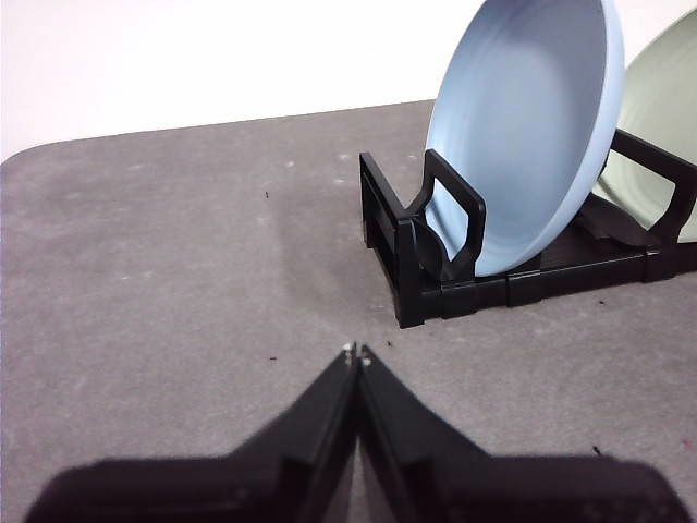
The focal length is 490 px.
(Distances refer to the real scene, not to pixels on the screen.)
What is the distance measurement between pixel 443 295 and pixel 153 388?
0.185m

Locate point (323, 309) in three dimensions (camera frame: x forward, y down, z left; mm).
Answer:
(343, 33, 23)

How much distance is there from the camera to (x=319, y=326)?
1.078 feet

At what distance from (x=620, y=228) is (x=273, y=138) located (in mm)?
440

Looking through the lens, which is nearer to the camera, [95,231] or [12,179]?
[95,231]

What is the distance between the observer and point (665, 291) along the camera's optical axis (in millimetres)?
337

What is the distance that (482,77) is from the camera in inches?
15.15

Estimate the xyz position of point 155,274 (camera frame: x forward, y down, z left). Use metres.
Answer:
(0.393, 0.009, 0.159)

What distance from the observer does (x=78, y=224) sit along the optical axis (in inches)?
18.70

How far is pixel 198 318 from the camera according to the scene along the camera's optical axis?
1.121 ft

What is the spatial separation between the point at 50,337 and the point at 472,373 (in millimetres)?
277

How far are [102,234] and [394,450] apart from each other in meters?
0.448

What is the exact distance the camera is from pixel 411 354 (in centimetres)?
30.1

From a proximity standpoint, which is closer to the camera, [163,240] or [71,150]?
[163,240]

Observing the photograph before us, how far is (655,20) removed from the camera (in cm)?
76.9

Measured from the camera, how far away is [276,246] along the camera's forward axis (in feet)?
1.377

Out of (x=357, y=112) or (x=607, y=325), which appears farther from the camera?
(x=357, y=112)
